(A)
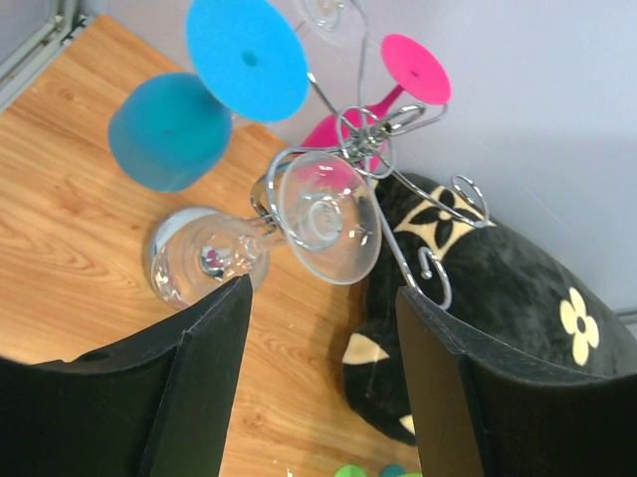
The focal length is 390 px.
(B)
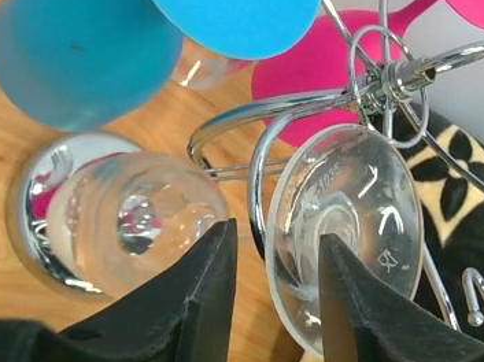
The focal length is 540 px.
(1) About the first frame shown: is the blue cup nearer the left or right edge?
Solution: left
